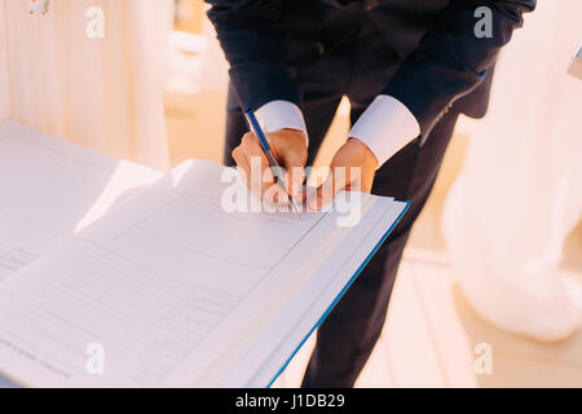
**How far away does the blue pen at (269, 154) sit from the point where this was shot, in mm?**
Around 913 millimetres.

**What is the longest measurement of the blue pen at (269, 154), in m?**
About 0.13 metres.

